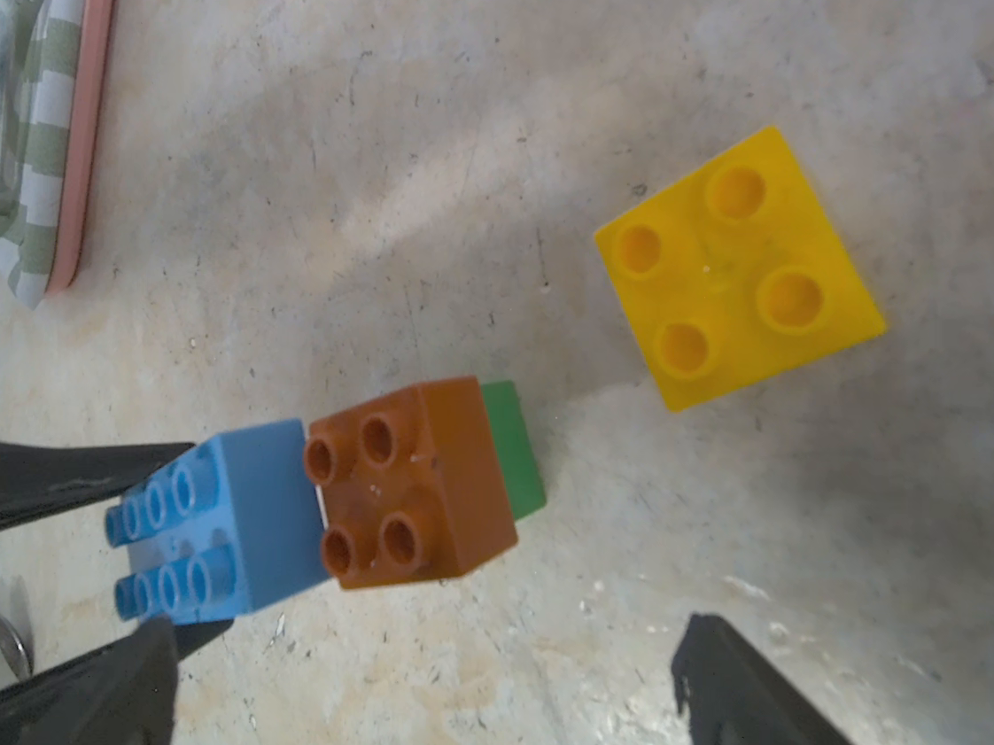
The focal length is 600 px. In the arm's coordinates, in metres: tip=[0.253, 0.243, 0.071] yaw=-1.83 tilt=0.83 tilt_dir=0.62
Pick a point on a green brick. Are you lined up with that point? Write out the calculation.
Green brick: at (527, 497)
Spot straight below the gripper: (604, 526)
Error right in the image ≈ -0.016 m
Error up in the image ≈ 0.005 m
Image right, in the arm's axes = (cos(yaw), sin(yaw)) = (cos(-1.83), sin(-1.83)) = (-0.256, -0.967)
Image up, in the arm's axes = (-sin(yaw), cos(yaw)) = (0.967, -0.256)
Move = error right × image right + error up × image up = -0.016 × (-0.256, -0.967) + 0.005 × (0.967, -0.256) = (0.009, 0.014) m
Goal = tip + move = (0.253, 0.243) + (0.009, 0.014) = (0.262, 0.257) m
Distance to move = √(0.009² + 0.014²) = 0.017 m
Lined up (within 0.02 m)? 0.017 < 0.02, so yes
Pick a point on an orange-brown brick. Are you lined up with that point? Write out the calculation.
Orange-brown brick: at (403, 464)
Spot straight below the gripper: (604, 526)
Error right in the image ≈ -0.010 m
Error up in the image ≈ 0.022 m
Image right, in the arm's axes = (cos(yaw), sin(yaw)) = (cos(-1.83), sin(-1.83)) = (-0.256, -0.967)
Image up, in the arm's axes = (-sin(yaw), cos(yaw)) = (0.967, -0.256)
Move = error right × image right + error up × image up = -0.010 × (-0.256, -0.967) + 0.022 × (0.967, -0.256) = (0.024, 0.004) m
Goal = tip + move = (0.253, 0.243) + (0.024, 0.004) = (0.277, 0.247) m
Distance to move = √(0.024² + 0.004²) = 0.024 m
Lined up (within 0.02 m)? 0.024 ≥ 0.02, so no
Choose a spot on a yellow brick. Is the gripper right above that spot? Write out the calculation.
Yellow brick: at (745, 298)
Spot straight below the gripper: (604, 526)
Error right in the image ≈ 0.040 m
Error up in the image ≈ 0.050 m
Image right, in the arm's axes = (cos(yaw), sin(yaw)) = (cos(-1.83), sin(-1.83)) = (-0.256, -0.967)
Image up, in the arm's axes = (-sin(yaw), cos(yaw)) = (0.967, -0.256)
Move = error right × image right + error up × image up = 0.040 × (-0.256, -0.967) + 0.050 × (0.967, -0.256) = (0.038, -0.051) m
Goal = tip + move = (0.253, 0.243) + (0.038, -0.051) = (0.291, 0.192) m
Distance to move = √(0.038² + (-0.051)²) = 0.064 m
Lined up (within 0.02 m)? 0.064 ≥ 0.02, so no
